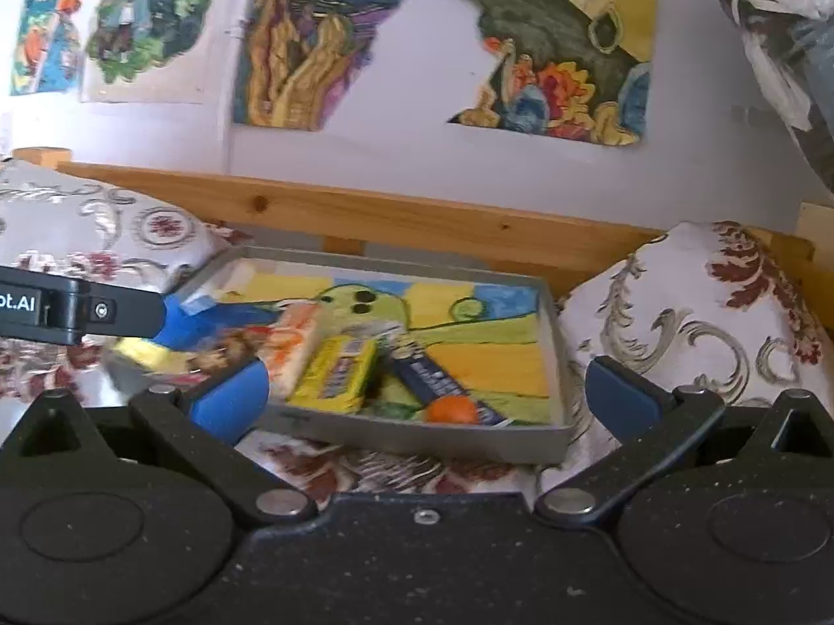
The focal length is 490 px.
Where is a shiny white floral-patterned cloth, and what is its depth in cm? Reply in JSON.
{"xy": [32, 217], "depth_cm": 39.9}
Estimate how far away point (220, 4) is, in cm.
58.2
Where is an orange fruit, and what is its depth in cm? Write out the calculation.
Location: (452, 407)
Edge pixels: (426, 409), (477, 409)
Span in pixels = 477 - 426 = 51 px
Physical span: about 3.3 cm
Distance from the camera = focal length * physical span / span in pixels = 490 * 3.3 / 51 = 31.7 cm
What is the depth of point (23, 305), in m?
0.10
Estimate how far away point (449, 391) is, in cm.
35.8
